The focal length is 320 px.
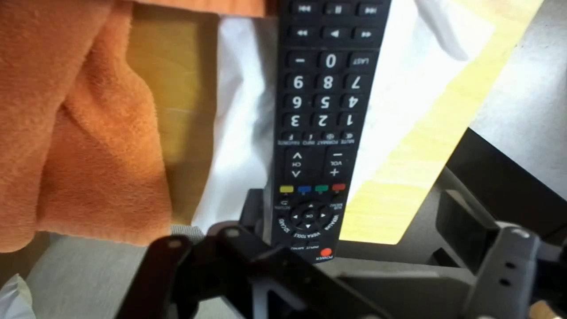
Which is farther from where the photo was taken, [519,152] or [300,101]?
[519,152]

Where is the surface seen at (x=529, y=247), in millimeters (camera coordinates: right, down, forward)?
(78, 28, 104)

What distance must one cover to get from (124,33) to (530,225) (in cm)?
69.8

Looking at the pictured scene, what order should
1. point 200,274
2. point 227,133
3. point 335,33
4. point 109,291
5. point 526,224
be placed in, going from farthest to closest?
point 109,291
point 526,224
point 227,133
point 335,33
point 200,274

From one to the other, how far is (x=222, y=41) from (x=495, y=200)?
0.693 metres

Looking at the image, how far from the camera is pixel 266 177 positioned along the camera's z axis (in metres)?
0.199

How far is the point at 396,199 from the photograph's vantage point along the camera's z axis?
0.249 meters

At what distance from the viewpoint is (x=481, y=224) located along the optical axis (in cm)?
12.5

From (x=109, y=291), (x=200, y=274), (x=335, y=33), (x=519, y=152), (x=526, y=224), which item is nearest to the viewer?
(x=200, y=274)

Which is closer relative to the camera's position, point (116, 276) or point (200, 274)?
point (200, 274)

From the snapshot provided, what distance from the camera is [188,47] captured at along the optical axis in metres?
0.168

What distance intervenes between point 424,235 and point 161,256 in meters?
1.368

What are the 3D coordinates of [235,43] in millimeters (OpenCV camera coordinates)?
(-23, -55, 153)

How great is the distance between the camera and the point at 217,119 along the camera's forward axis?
17.9 centimetres

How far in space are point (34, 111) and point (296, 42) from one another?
0.113 metres

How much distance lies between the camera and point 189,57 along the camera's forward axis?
17.1 centimetres

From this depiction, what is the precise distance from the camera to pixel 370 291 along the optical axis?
0.087 m

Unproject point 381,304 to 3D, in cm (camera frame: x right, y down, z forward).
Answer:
(2.4, 3.6, 8.2)

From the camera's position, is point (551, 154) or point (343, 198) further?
point (551, 154)

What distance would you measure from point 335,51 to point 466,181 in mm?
695

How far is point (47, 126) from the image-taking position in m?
0.144

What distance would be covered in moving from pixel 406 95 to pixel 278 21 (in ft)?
0.323

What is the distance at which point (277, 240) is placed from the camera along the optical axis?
21.3 cm
